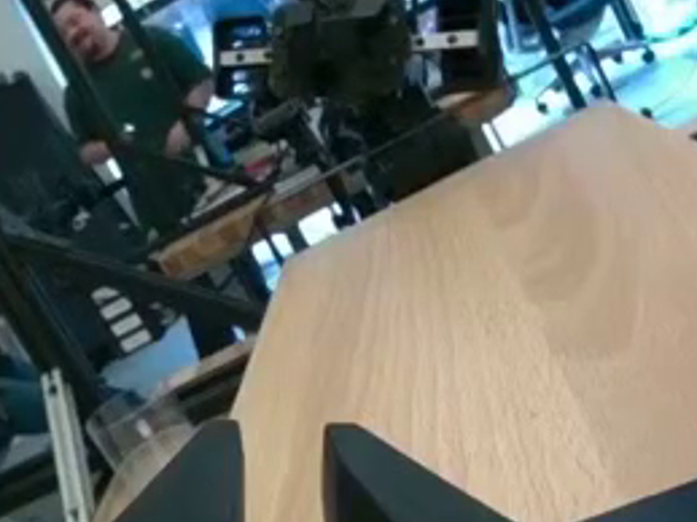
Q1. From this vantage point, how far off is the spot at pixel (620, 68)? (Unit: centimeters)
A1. 446.8 cm.

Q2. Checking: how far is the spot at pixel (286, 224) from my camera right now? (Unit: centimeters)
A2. 181.3 cm.

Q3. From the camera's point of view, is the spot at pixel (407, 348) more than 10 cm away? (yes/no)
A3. Yes.

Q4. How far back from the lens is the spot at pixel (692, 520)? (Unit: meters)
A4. 0.162 m.

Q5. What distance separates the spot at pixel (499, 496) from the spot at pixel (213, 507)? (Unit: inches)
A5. 5.0 in.

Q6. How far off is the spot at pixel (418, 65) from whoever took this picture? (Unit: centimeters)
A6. 57.9 cm.

